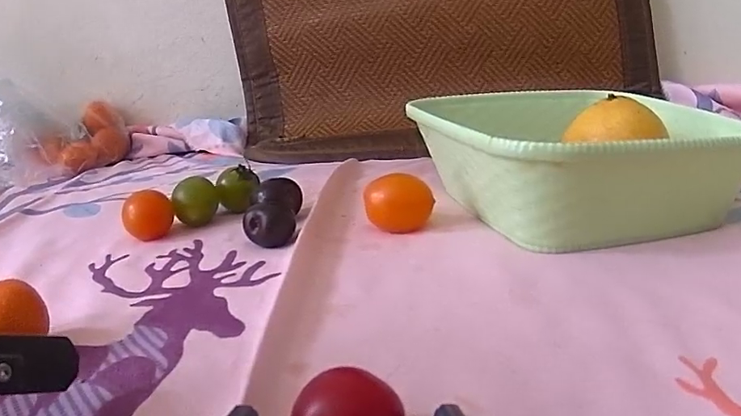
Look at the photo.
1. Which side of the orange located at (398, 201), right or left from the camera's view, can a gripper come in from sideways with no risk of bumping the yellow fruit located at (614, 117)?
left
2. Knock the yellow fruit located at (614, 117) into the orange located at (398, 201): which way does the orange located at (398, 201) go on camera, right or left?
left
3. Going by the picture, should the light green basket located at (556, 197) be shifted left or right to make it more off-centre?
right
